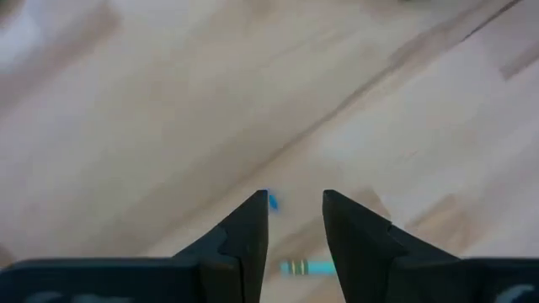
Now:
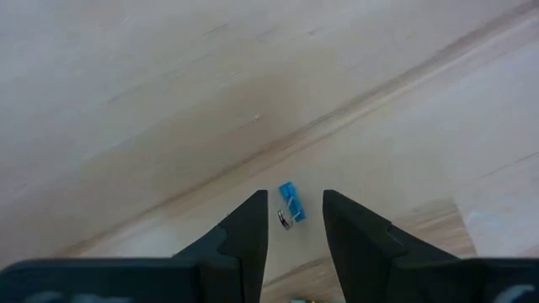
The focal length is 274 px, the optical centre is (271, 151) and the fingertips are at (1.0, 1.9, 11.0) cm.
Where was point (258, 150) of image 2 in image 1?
[250, 168]
